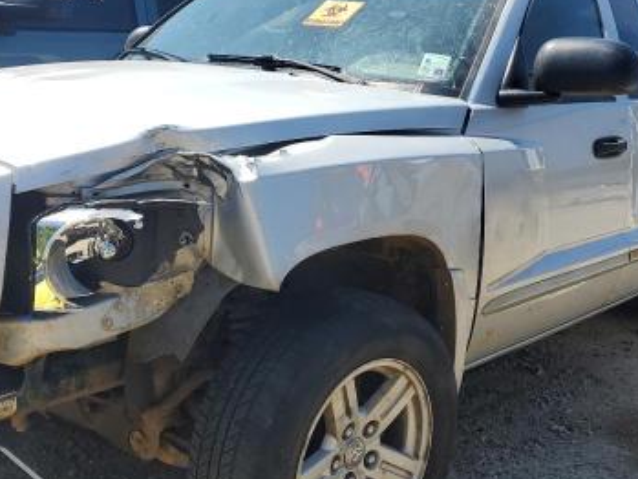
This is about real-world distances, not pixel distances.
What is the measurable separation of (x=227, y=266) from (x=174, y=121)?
1.30 feet

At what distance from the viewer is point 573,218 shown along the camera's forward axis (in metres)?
3.50

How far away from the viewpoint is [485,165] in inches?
118

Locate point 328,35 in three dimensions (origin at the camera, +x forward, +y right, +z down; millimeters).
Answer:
(3461, 32, -731)

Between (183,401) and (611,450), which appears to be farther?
(611,450)

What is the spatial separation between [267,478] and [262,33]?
187 centimetres

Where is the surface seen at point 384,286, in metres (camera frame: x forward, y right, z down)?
(3.06, 0.21, 0.15)

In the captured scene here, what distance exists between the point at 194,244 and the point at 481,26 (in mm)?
1539

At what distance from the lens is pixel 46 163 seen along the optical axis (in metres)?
2.12

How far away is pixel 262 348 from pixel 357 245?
50 cm

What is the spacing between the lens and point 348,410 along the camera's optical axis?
8.54ft

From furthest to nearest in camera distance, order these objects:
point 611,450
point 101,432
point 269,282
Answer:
1. point 611,450
2. point 101,432
3. point 269,282

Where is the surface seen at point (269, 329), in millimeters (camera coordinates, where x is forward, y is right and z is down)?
(2452, -126, 231)

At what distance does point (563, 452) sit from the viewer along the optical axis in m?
3.77

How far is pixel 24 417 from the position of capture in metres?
2.32

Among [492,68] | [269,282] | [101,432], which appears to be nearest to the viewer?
[269,282]

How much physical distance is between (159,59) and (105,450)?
4.91ft

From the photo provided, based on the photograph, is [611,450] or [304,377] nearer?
[304,377]

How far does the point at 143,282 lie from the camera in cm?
220

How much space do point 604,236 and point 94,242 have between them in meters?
2.28

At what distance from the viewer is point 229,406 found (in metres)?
2.36

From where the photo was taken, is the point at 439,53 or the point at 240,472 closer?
the point at 240,472

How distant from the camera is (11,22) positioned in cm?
526
